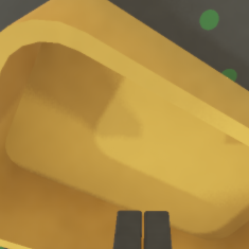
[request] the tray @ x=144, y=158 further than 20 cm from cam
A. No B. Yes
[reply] A.
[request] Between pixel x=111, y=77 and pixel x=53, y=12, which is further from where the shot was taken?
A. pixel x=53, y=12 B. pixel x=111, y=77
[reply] B.
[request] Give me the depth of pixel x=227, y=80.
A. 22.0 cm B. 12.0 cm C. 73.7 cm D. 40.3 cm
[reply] B.
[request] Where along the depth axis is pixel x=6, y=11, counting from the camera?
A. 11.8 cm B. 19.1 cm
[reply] A.
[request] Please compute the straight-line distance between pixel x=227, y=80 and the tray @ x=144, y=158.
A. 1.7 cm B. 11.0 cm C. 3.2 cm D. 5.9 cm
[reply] D.
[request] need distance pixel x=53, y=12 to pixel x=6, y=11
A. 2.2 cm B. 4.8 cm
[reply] B.
